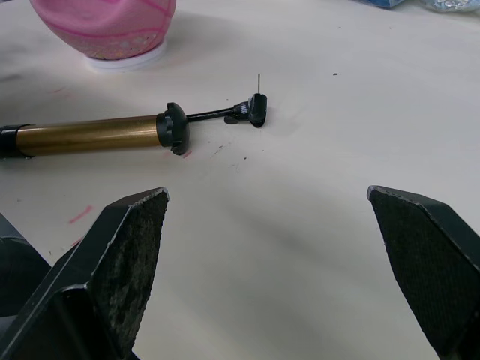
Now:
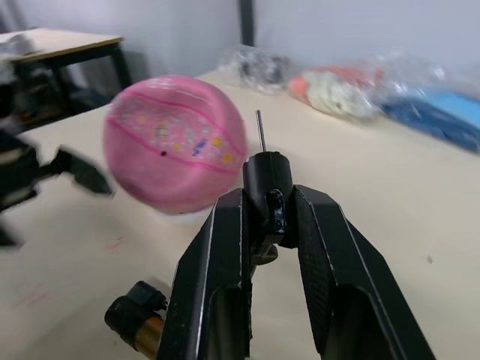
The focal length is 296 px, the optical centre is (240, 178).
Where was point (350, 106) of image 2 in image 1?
out of view
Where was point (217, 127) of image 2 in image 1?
out of view
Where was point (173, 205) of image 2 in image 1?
[105, 42]
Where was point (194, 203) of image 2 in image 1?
[125, 40]
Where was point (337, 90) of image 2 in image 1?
out of view
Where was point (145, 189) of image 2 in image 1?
[75, 26]
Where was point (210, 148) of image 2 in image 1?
out of view
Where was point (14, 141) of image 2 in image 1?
out of view
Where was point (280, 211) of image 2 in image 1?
moved
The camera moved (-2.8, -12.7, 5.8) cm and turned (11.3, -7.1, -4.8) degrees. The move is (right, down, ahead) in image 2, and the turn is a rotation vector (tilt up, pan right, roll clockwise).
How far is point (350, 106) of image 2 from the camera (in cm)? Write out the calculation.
Match in image 1: out of view, so can't triangulate
Depth ~ 54.9 cm
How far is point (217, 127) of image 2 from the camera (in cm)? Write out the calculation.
Match in image 1: out of view, so can't triangulate
Depth ~ 31.1 cm
